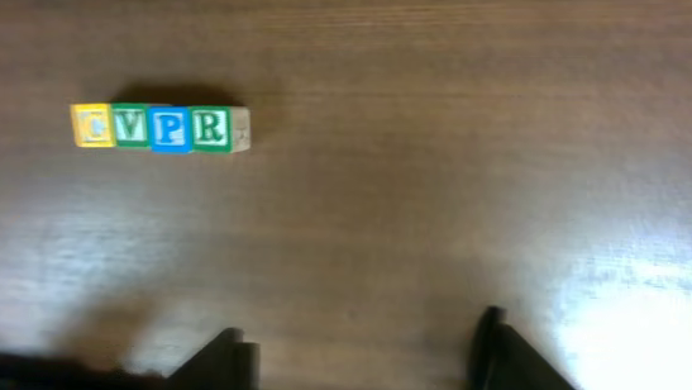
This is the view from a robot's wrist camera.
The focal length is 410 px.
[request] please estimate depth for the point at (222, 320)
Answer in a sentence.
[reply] Seen from the camera, the point at (222, 320) lies at a depth of 34.0 centimeters.
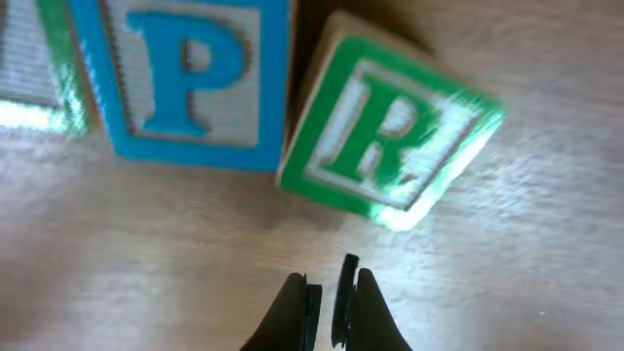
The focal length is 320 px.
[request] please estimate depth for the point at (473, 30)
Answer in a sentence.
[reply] Seen from the camera, the point at (473, 30) lies at a depth of 7.2 centimeters.
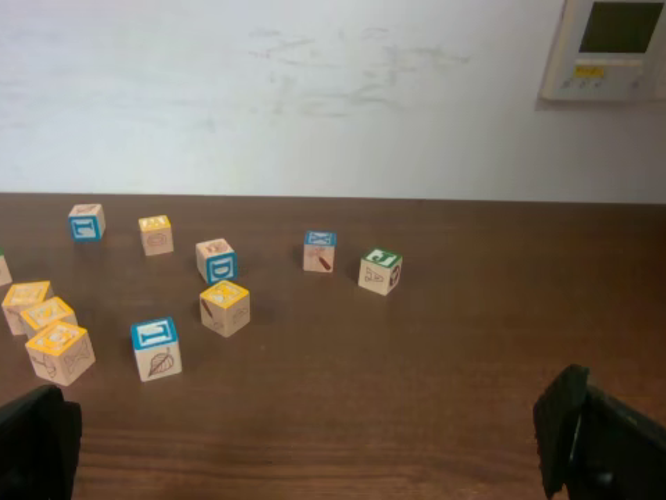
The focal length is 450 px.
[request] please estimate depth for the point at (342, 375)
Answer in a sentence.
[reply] Seen from the camera, the point at (342, 375) lies at a depth of 33.7 centimeters.
